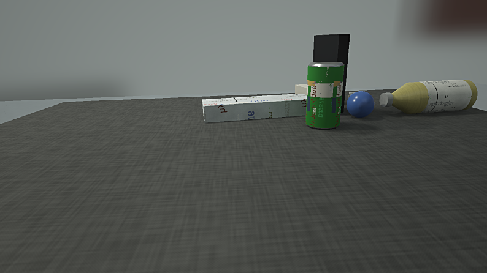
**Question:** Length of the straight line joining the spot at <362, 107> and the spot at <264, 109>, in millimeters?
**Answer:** about 205 millimeters

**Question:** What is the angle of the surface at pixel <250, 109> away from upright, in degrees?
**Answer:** about 0°

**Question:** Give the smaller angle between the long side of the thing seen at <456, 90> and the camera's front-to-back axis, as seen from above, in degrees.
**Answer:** about 82°

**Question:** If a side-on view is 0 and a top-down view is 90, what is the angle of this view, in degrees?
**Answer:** about 18°

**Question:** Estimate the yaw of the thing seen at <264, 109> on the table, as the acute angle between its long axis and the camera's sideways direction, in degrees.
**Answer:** about 10°

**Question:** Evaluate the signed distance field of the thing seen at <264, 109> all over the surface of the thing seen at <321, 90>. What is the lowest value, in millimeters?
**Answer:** about 57 millimeters

